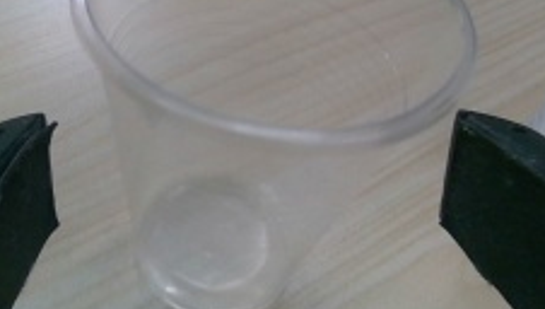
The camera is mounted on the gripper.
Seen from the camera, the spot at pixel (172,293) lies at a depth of 0.150 metres.
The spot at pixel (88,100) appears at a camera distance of 0.186 metres.
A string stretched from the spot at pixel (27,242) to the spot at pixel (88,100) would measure 0.111 metres.
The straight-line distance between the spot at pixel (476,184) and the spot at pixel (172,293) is 0.091 metres.
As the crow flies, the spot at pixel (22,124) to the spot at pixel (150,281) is 0.078 metres.
